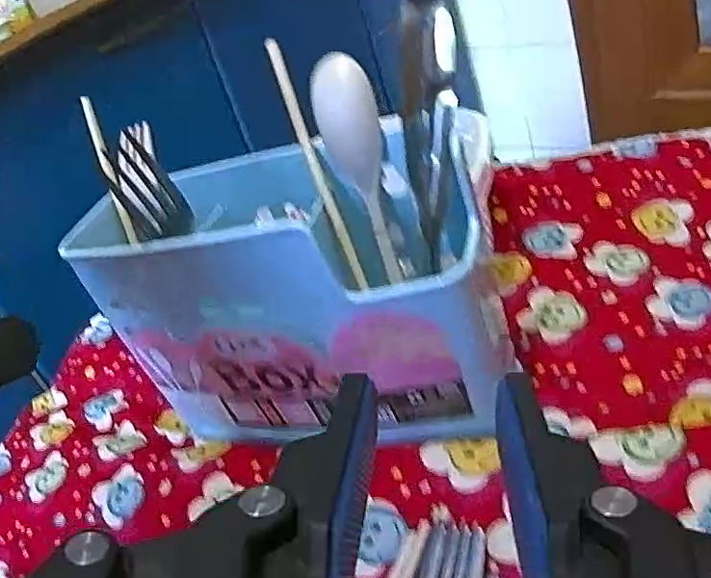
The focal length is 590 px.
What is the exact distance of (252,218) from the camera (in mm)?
284

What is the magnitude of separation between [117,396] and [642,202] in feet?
1.266

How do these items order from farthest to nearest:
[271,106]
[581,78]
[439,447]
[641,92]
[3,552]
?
1. [581,78]
2. [641,92]
3. [271,106]
4. [3,552]
5. [439,447]

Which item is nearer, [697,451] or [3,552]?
[697,451]

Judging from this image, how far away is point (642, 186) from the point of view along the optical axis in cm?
36.2

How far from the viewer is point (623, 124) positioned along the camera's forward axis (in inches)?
50.75

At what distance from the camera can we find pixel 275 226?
20.3 centimetres

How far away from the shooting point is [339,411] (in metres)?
0.108

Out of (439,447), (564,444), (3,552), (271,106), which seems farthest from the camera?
(271,106)

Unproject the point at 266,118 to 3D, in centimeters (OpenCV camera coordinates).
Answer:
(-14.8, -27.0, 91.9)

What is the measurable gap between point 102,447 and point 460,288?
256mm

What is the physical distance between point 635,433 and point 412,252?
12.8 cm

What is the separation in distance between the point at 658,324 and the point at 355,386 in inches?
9.12

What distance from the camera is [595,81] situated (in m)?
1.252

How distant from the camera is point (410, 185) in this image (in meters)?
0.235

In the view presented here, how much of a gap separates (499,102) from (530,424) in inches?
59.47

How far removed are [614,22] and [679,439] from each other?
3.997ft

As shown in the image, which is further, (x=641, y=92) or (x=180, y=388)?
(x=641, y=92)

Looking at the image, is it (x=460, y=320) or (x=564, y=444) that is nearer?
(x=564, y=444)

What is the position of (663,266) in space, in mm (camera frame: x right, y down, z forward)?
(178, -11, 311)

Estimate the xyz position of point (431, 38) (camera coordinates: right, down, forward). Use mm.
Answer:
(27, -96, 211)

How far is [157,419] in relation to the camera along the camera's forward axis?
36.2cm

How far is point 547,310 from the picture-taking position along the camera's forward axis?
32.2 centimetres
